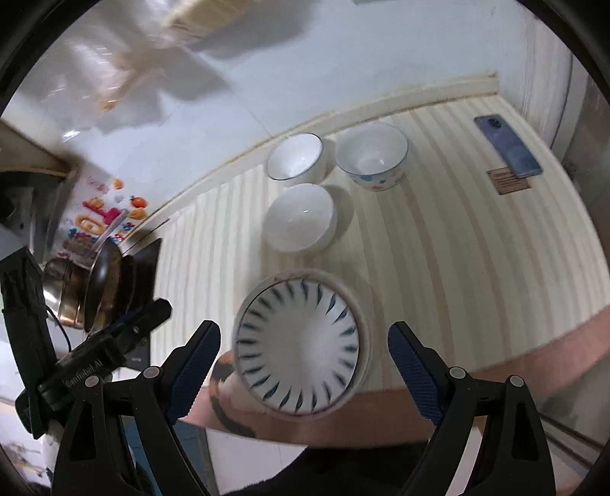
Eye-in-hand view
Compared with the spot at (415, 371), is the spot at (201, 136) closer to the camera? Answer: No.
please estimate depth for the spot at (121, 169)
[mm] Leave out the unit. Answer: 449
Is the spot at (336, 178) farther from the camera than the spot at (430, 234), or is it the other way around? Answer: spot at (336, 178)
closest to cam between the spot at (223, 440) and the spot at (379, 427)? Answer: spot at (379, 427)
Can you estimate how far the spot at (121, 169) is from the spot at (379, 427), in mm? Leave out the unit. Answer: 772
what is distance between the spot at (223, 440) and the spot at (336, 178)
[mm] Leave out the unit. Answer: 1446
